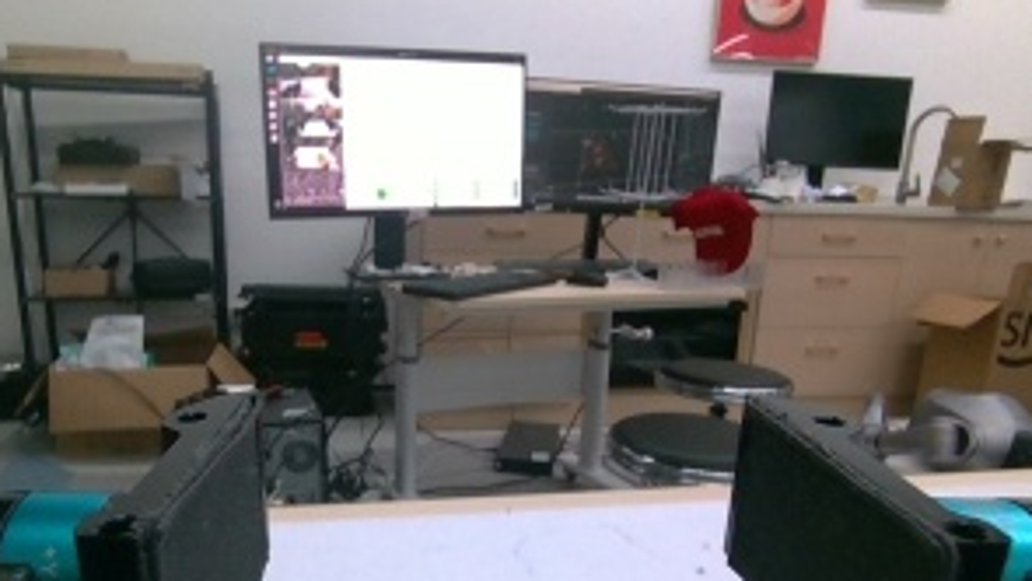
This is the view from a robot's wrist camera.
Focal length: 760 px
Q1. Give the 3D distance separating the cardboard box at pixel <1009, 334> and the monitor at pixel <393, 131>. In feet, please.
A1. Best guess: 7.6 feet.

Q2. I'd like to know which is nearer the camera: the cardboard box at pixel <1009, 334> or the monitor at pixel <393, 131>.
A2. The monitor is nearer.

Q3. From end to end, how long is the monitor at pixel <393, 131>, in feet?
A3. Roughly 2.0 feet at its longest.

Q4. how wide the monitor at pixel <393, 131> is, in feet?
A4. That'd be about 1.1 feet.

